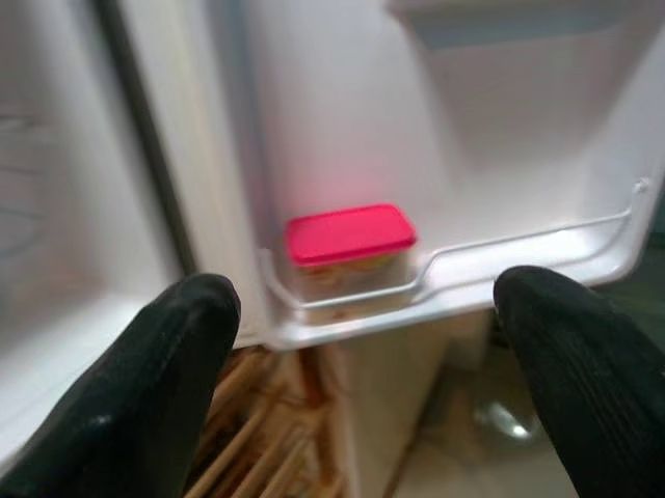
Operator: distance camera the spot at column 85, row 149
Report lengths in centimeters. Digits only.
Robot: 28
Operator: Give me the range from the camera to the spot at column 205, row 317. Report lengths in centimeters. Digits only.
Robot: 8
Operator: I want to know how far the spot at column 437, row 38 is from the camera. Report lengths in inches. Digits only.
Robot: 10
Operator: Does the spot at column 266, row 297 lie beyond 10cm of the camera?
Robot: yes
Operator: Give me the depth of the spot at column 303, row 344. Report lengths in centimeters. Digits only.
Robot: 28
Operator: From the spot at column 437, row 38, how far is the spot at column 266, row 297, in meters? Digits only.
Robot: 0.19
